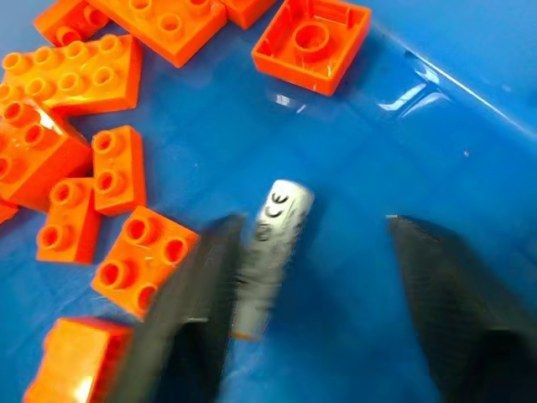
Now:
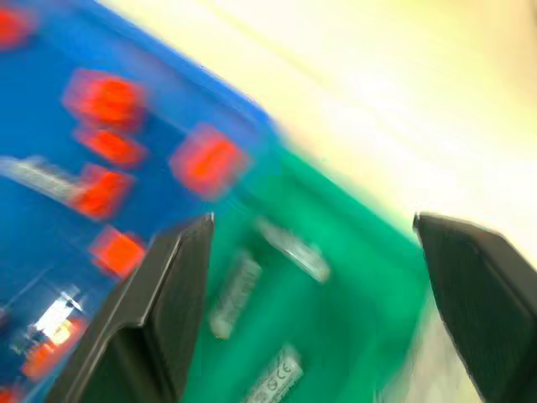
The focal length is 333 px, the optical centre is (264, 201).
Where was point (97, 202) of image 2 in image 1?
out of view
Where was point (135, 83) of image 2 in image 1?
out of view
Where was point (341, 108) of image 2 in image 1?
out of view
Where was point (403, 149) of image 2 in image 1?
out of view
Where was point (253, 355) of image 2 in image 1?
out of view
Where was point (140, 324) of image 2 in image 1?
on the gripper
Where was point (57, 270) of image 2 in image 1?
out of view
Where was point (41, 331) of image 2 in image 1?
out of view
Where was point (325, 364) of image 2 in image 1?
out of view
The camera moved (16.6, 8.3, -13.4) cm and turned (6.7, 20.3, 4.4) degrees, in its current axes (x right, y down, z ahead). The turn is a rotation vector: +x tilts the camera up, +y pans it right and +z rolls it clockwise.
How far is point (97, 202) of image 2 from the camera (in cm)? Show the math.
Same point in image 1: out of view, so can't triangulate
Depth ≈ 20.6 cm
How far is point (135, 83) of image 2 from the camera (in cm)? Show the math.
Same point in image 1: out of view, so can't triangulate
Depth ≈ 22.8 cm
